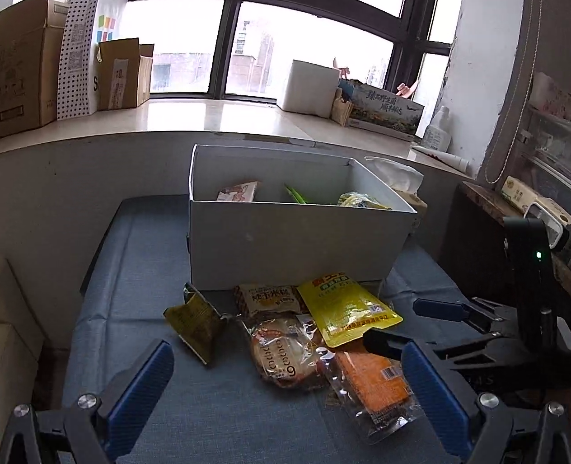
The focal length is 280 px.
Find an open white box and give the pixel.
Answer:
[295,242]

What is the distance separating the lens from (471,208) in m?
0.763

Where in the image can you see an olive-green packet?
(198, 323)

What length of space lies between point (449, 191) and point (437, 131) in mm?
240

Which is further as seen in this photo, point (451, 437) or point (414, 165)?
point (414, 165)

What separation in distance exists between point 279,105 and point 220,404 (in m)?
0.896

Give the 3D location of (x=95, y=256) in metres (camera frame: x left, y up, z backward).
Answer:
(0.424, -0.043, -0.516)

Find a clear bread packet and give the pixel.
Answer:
(286, 355)

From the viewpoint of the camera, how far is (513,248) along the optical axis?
12.2 cm

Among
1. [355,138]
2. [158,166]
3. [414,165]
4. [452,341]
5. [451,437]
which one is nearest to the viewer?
[451,437]

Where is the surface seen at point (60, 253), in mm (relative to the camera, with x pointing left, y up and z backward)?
(524, -33, -488)

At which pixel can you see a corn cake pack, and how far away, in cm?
[268,301], 30.4 cm

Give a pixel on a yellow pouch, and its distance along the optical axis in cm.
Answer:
(344, 310), 28.7 cm

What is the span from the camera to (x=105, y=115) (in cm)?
55.7

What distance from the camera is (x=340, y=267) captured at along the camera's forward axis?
1.185 feet

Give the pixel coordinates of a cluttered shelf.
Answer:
(566,201)

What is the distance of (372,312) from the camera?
0.913 feet

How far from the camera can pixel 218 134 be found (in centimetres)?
47.9

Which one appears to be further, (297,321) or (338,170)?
(338,170)

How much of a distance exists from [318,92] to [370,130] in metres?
0.218

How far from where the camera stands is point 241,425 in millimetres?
194

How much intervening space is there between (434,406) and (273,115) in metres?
0.770

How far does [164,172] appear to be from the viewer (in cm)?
48.5
